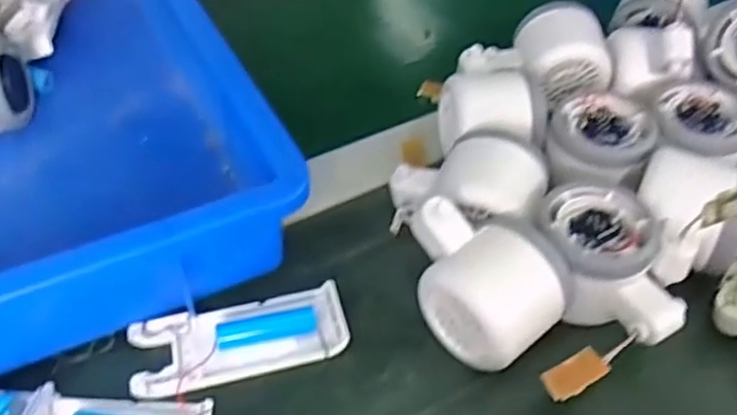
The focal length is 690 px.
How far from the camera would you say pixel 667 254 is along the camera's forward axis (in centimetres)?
33.9

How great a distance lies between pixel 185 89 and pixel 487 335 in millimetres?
288

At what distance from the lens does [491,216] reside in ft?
1.176

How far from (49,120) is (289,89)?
0.577ft

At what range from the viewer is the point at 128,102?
480 millimetres

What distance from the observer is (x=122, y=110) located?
47.1cm

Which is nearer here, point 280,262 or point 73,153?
point 280,262

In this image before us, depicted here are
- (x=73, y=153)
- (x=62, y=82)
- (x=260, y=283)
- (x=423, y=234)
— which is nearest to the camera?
(x=423, y=234)

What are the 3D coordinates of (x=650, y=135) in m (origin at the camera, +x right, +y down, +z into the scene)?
(0.158, -0.040, 0.388)

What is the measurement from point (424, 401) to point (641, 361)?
0.360 feet

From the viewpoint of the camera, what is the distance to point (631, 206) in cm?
35.3

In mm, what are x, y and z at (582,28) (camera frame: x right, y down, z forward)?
(141, -118, 457)

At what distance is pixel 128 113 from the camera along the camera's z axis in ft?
1.543

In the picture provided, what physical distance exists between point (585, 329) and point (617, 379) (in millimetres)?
27

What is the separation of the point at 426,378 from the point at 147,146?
0.767 ft

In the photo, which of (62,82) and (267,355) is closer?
(267,355)

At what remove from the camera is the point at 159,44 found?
0.521 meters

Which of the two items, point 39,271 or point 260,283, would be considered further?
point 260,283

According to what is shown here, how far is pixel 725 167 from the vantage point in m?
0.370

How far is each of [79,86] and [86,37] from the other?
5.8 centimetres

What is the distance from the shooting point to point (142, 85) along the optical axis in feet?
1.609

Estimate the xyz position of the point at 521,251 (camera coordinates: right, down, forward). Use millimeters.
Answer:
(71, 21, 321)

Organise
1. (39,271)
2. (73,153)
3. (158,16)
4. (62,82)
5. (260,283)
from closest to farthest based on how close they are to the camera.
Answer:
(39,271)
(260,283)
(73,153)
(62,82)
(158,16)
